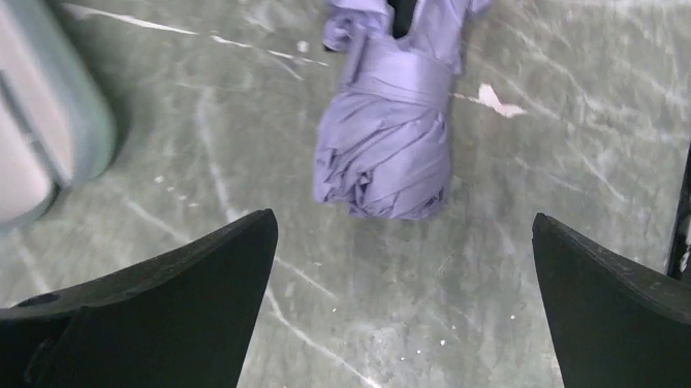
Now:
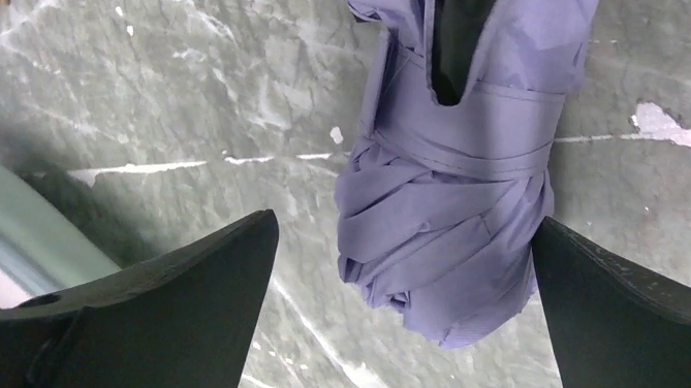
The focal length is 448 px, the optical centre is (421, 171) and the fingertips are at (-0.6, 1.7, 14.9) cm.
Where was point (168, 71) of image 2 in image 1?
out of view
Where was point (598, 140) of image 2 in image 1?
[457, 97]
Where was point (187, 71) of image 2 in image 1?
out of view
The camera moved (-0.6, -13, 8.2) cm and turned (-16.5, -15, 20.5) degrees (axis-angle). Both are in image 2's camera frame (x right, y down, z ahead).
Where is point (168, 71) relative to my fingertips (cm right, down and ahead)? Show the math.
In image 1: out of view, so can't triangulate
Depth by eye: about 21.7 cm
Right of the camera: about -12.4 cm
Down from the camera: about -4.9 cm
Offset = (right, down, depth) - fingertips = (-12.4, -4.9, 21.7) - (-0.6, 1.7, 14.9) = (-11.8, -6.6, 6.8) cm
Between the fingers? no
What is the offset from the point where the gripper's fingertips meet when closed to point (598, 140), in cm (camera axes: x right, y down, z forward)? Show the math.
In image 1: (457, 97)
Lens distortion: small
With the camera's turn undone = (457, 97) rotated by (16.5, 15, -20.5) degrees = (530, -85)
Disparity in y = -85 - 140 = -225 px
Pixels from centre = -85 - 171 = -256 px
Depth = (focal length * move down - pixels from centre * move ahead) / disparity = (448 * (-13) - (-256) * 8.2) / (-225) = (-5824 - (-2099.2)) / (-225) = -3724.8 / (-225) = 16.6 cm
Right of the camera = (x - centre x) * depth / focal length = (598 - 421) * 16.6 / 448 = 6.6 cm
Down from the camera = (y - centre y) * depth / focal length = (140 - 171) * 16.6 / 448 = -1.1 cm
Offset = (right, down, depth) - fingertips = (6.6, -1.1, 16.6) - (-0.6, 1.7, 14.9) = (7.2, -2.8, 1.7) cm
Between the fingers? no
